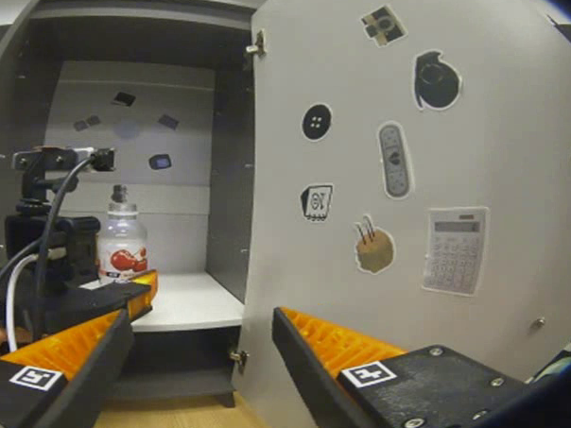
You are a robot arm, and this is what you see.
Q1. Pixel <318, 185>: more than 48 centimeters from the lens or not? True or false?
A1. False.

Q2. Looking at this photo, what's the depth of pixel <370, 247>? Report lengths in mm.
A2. Maybe 223 millimeters.

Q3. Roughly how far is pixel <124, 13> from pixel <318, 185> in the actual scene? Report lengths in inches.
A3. About 16.7 inches.

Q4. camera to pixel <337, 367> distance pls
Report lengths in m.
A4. About 0.091 meters.

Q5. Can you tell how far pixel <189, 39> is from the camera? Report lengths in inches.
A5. Looks like 16.6 inches.

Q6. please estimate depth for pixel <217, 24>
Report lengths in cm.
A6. That's 36.8 centimeters.

